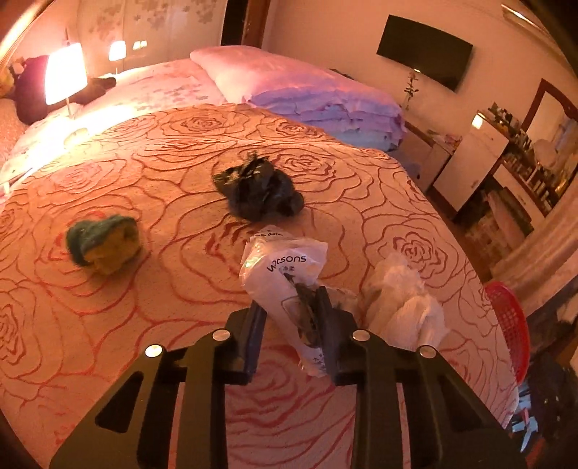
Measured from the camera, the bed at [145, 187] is 17.0 cm away.
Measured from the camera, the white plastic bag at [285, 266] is 10.1 cm away.
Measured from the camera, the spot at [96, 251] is 9.0 cm away.
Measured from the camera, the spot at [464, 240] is 121.4 cm away.
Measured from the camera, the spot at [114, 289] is 11.2 cm away.
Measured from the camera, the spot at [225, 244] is 15.4 cm away.
